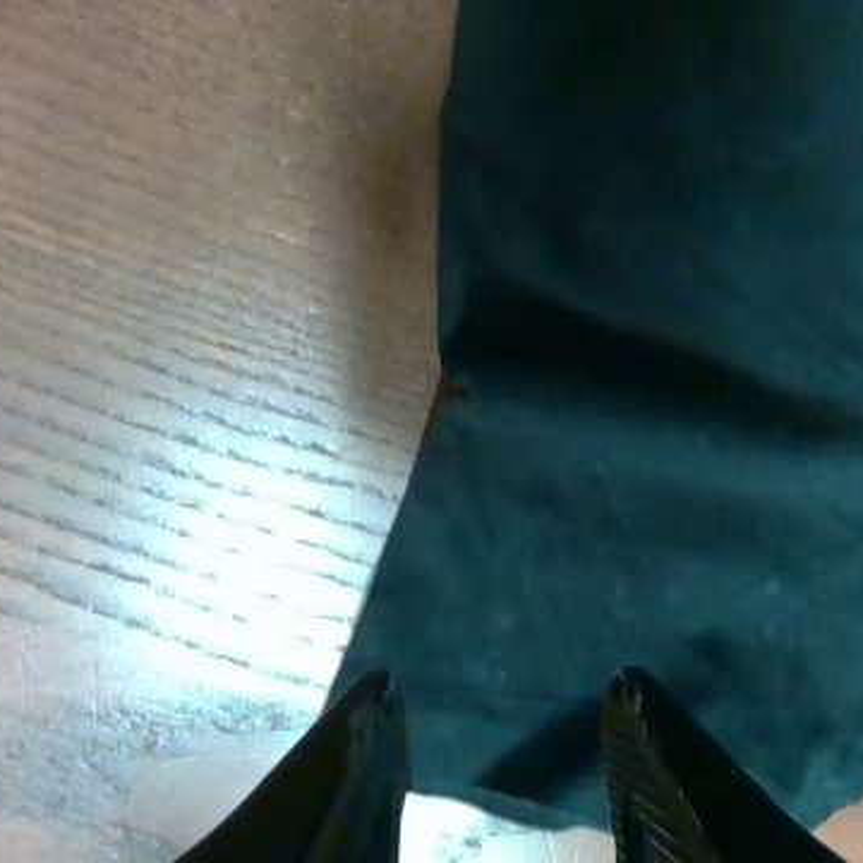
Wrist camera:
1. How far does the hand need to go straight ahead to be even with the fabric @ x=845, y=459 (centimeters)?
8.6
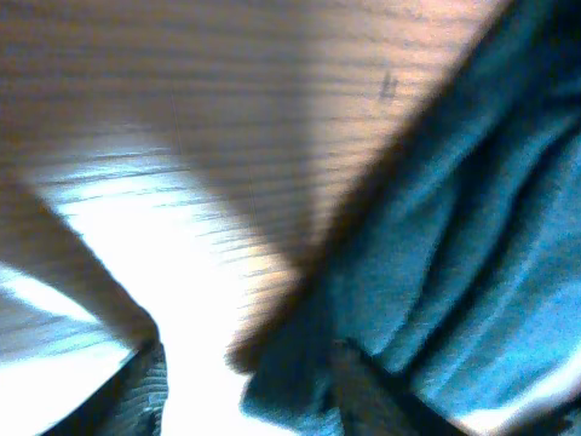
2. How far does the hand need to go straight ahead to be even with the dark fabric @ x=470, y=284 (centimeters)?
2.8
